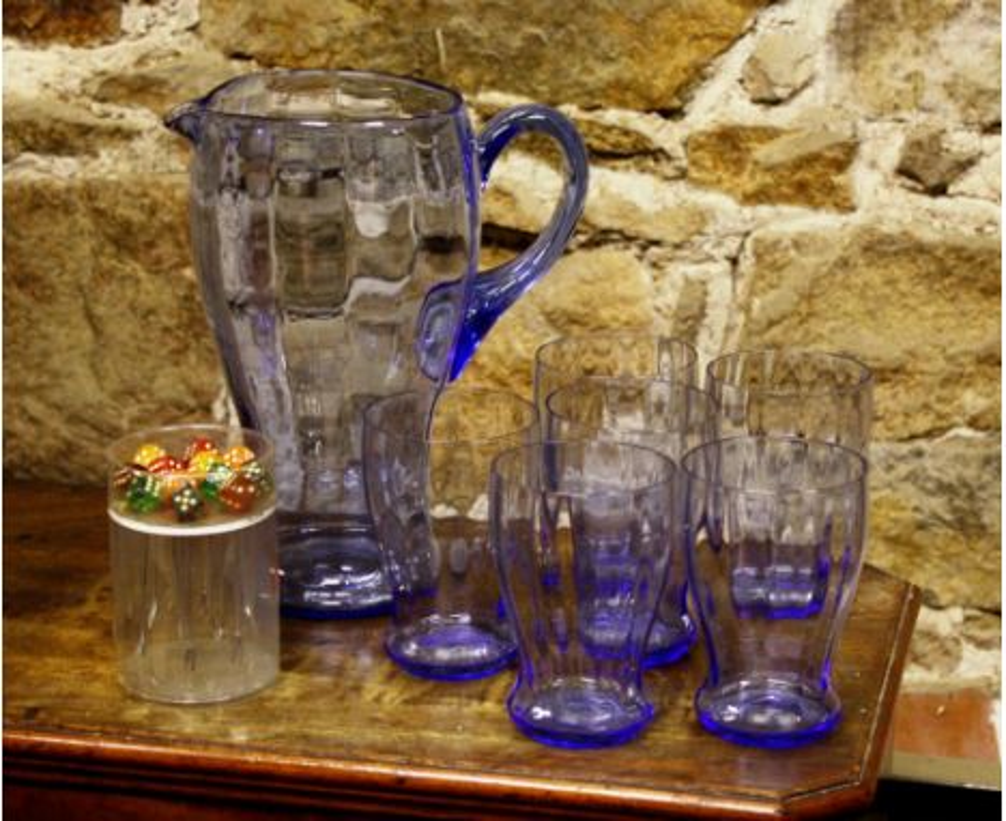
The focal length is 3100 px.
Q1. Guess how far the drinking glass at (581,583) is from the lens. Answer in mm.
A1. 1183

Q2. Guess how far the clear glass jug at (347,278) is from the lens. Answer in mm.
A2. 1240

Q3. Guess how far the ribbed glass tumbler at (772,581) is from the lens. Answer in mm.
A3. 1170

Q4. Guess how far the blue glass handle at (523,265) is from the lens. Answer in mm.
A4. 1290

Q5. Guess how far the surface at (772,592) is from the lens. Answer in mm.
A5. 1176

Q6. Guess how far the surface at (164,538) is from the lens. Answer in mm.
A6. 1212

